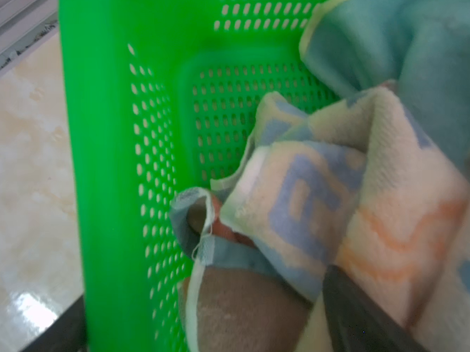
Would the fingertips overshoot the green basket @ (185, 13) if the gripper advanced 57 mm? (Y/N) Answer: N
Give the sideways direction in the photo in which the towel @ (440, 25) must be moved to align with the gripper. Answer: Left
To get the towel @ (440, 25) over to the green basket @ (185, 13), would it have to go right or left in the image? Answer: Left
